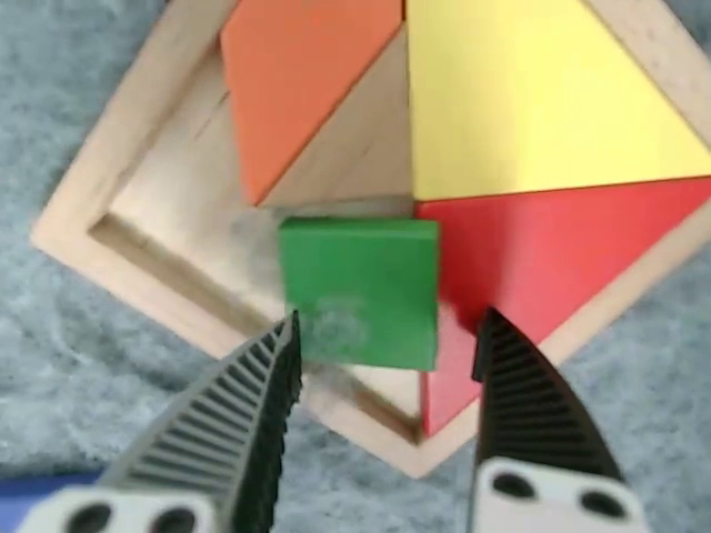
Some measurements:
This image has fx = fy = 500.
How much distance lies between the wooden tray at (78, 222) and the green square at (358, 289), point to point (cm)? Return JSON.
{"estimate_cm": 6.6}
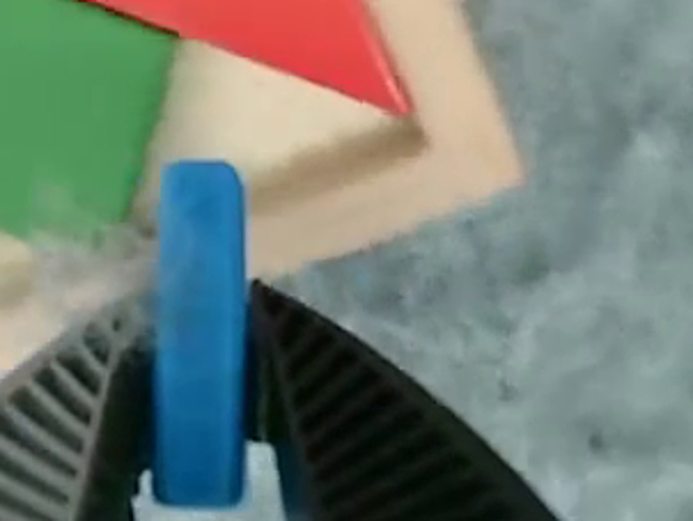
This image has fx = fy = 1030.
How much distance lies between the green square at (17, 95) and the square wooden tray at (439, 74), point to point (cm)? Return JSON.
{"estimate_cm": 5.6}
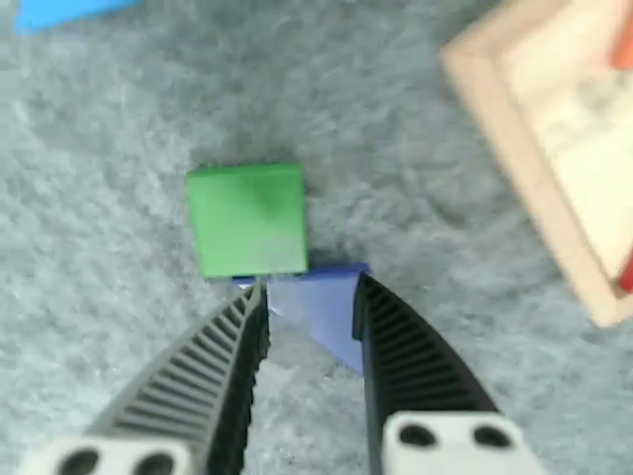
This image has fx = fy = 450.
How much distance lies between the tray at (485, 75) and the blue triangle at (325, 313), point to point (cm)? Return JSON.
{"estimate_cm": 9.2}
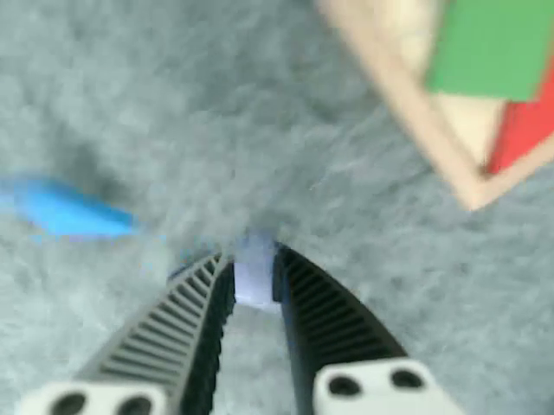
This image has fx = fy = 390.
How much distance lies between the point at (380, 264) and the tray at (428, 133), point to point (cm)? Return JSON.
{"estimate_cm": 6.5}
